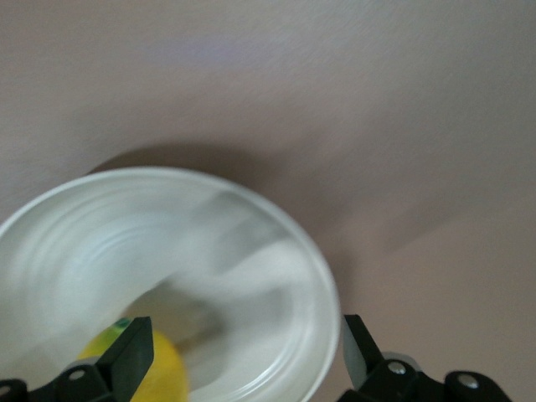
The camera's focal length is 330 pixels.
Input: Aligning with the lemon. Lateral correction? Vertical correction? Round it.
Output: Left: 5 centimetres and down: 4 centimetres
Input: Tell me the distance from the viewpoint to the lemon. Round it.
Output: 17 centimetres
